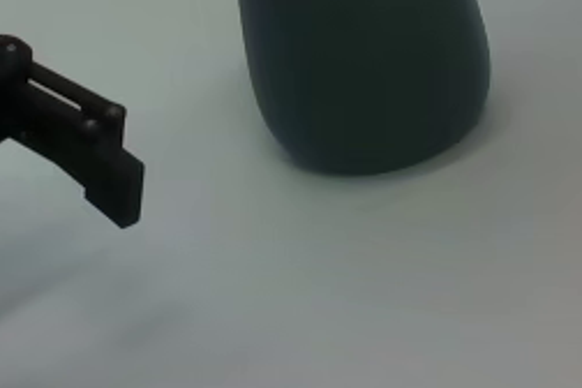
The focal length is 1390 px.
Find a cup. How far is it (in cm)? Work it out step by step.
Pixel: (361, 19)
Edges: (249, 62), (477, 5)
Size in pixels = √((477 - 249)² + (62 - 5)²) = 235 px
Real size ≈ 8.9 cm
Distance from the camera = focal length · real size / size in pixels = 1390 · 8.9 / 235 = 52.6 cm
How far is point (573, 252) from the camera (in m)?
0.454
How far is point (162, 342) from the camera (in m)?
0.470
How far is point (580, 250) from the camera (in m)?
0.454
